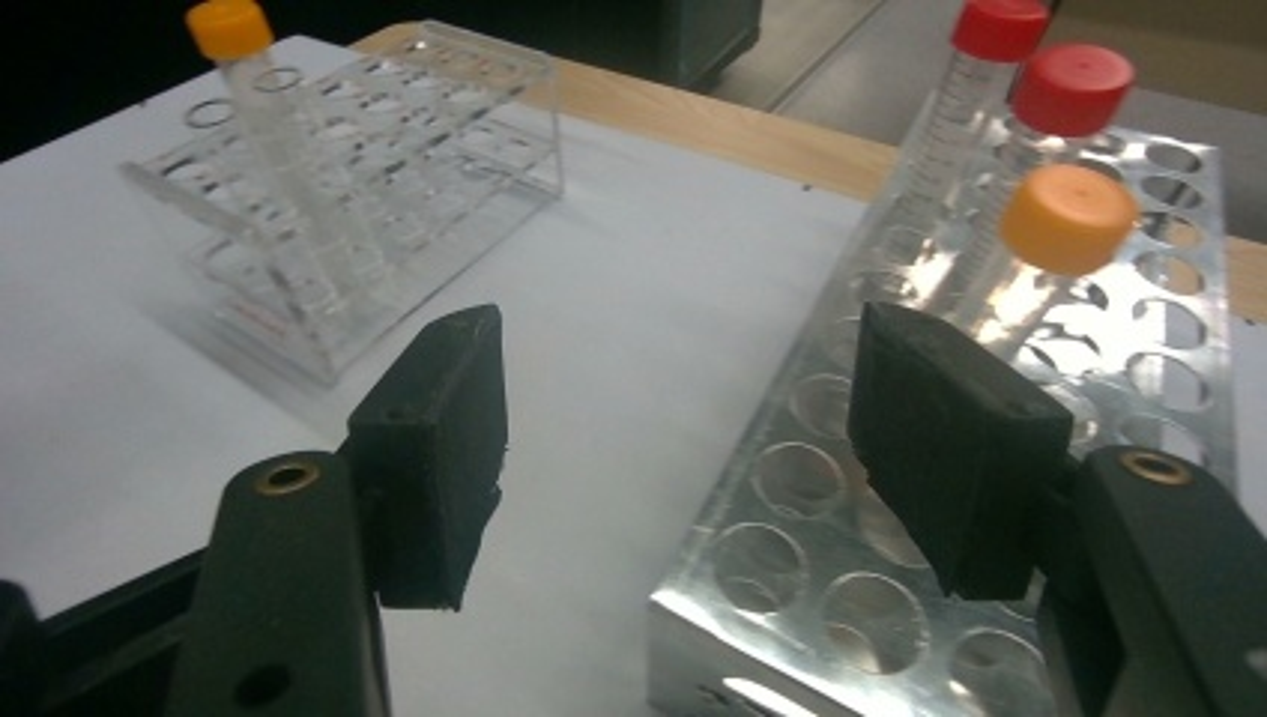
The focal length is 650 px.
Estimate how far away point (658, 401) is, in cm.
25.1
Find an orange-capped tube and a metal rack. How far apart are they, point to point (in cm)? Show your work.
Orange-capped tube: pixel (1068, 219), depth ≈ 11.6 cm
Metal rack: pixel (778, 596), depth ≈ 12.6 cm
Difference in the image plane ≈ 8.7 cm
Depth difference = 12.6 - 11.6 = 1.0 cm
Total distance = √(difference in the image plane² + depth difference²) = √(8.7² + 1.0²) = 8.8 cm
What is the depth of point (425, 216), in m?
0.280
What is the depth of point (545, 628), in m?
0.195
